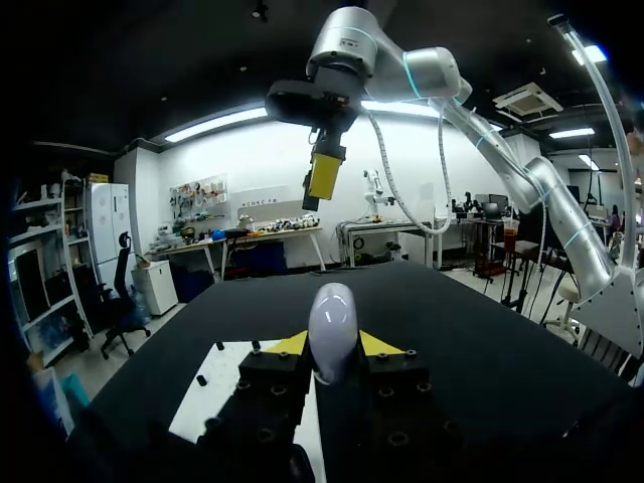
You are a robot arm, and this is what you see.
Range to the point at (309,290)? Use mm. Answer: ~514 millimetres
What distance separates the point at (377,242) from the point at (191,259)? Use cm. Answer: ~288.8 centimetres
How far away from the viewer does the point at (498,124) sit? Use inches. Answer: ~106.0 inches
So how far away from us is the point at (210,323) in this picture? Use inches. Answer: ~14.1 inches
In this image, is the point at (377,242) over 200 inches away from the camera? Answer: No
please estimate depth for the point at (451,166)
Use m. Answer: ~3.083 metres
